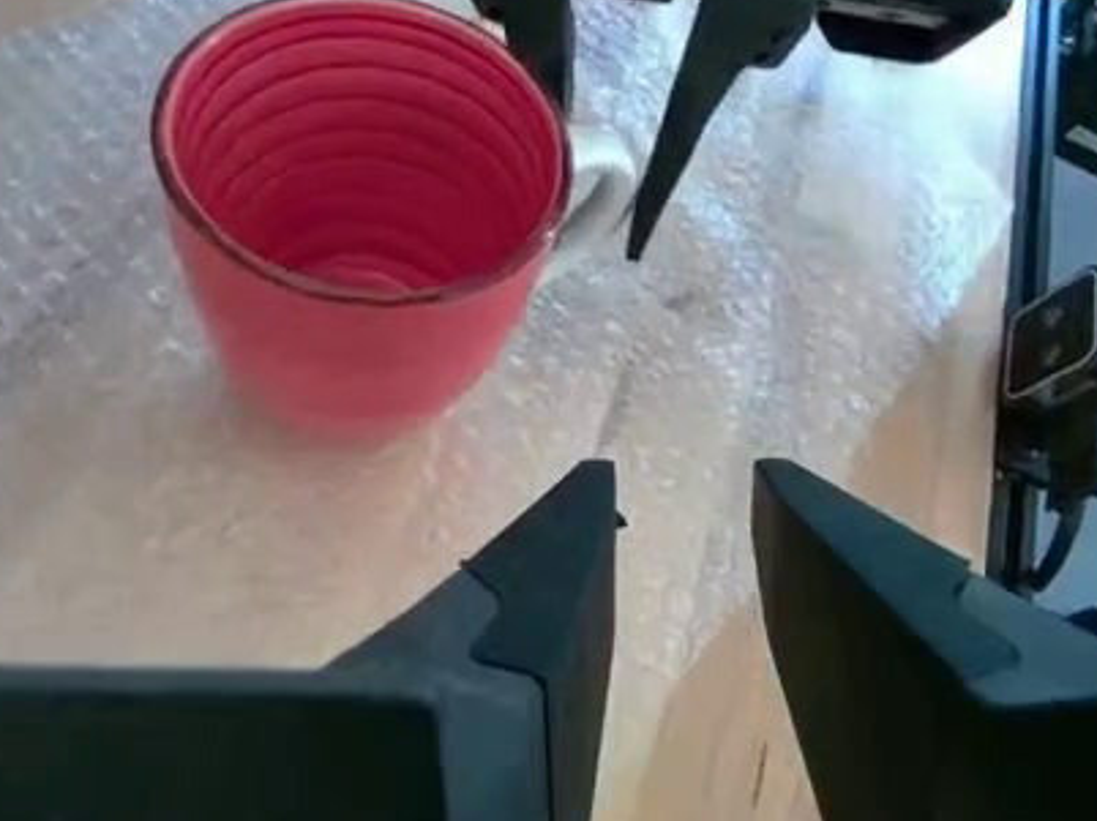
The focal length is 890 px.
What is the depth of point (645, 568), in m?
0.262
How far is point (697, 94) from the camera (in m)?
0.228
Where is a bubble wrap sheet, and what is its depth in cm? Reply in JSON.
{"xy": [4, 492], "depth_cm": 22.9}
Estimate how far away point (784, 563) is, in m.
0.090
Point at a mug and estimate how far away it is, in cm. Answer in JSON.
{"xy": [372, 159], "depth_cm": 23.0}
